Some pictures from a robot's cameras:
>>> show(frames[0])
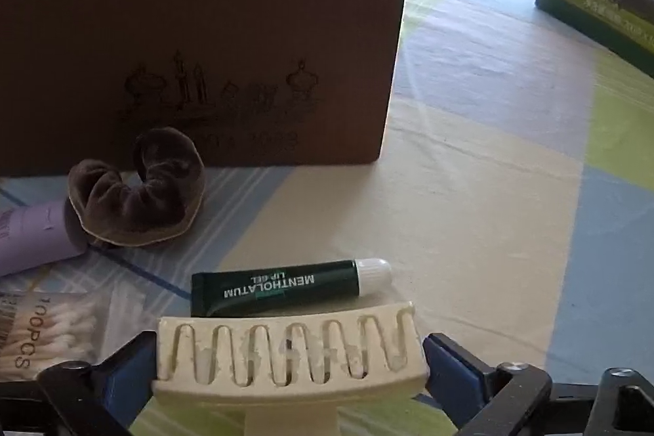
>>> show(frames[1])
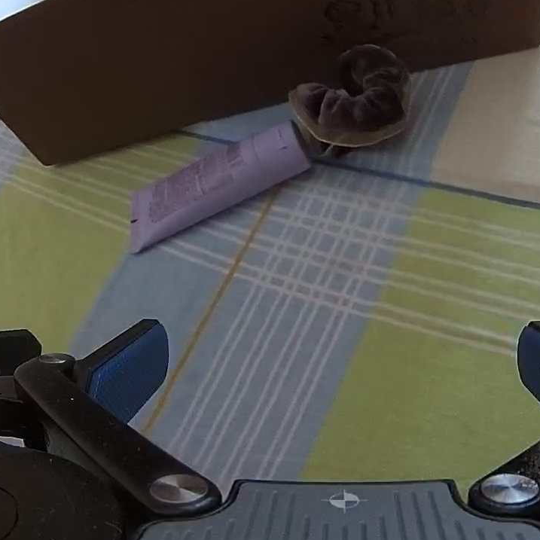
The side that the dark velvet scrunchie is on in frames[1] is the right.
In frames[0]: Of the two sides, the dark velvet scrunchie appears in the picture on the left.
